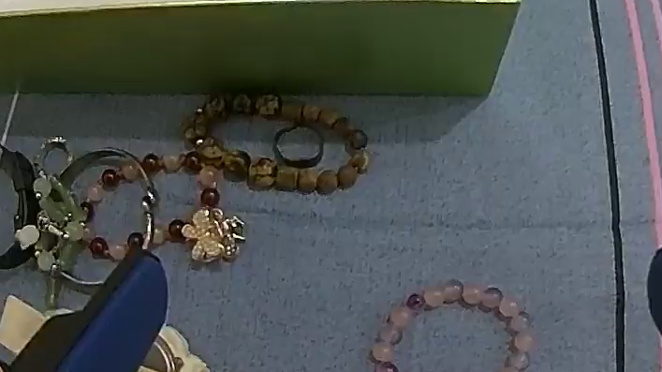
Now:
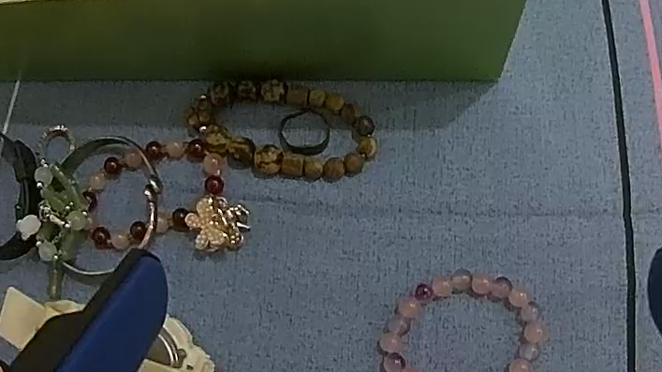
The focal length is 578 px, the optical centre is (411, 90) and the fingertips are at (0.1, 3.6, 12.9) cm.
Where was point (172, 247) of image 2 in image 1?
[169, 257]
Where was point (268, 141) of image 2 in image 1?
[263, 154]
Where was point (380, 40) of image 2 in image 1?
[373, 56]
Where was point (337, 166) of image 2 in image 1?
[331, 179]
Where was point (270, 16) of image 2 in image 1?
[265, 32]
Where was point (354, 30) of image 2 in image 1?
[347, 46]
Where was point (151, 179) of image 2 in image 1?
[147, 191]
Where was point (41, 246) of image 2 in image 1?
[40, 256]
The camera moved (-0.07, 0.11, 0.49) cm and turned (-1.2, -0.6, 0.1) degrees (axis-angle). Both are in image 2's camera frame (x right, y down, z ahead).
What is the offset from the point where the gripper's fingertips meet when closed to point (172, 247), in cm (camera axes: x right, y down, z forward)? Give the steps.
Same point in image 1: (169, 257)
Lens distortion: too large to triangulate
Depth ≈ 21.4 cm
Right of the camera ≈ -9.7 cm
Down from the camera ≈ 6.3 cm
From the fingertips = (right, down, depth) - fingertips = (-9.7, 6.3, 21.4) - (0.1, 3.6, 12.9) = (-9.8, 2.7, 8.5) cm
Between the fingers? no
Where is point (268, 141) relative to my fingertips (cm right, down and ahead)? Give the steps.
Same point in image 1: (263, 154)
Lens distortion: small
Without the rotation = (263, 154) rotated by (1.2, 0.6, -0.1) degrees = (270, 142)
Shift in x = 270 - 268 = 2 px, too small to triangulate
Depth ≈ 23.3 cm
Right of the camera = (x - centre x) * depth / focal length = (268 - 411) * 23.3 / 578 = -5.8 cm
Down from the camera = (y - centre y) * depth / focal length = (141 - 90) * 23.3 / 578 = 2.1 cm
From the fingertips = (right, down, depth) - fingertips = (-5.8, 2.1, 23.3) - (0.1, 3.6, 12.9) = (-5.9, -1.5, 10.4) cm
Between the fingers? no
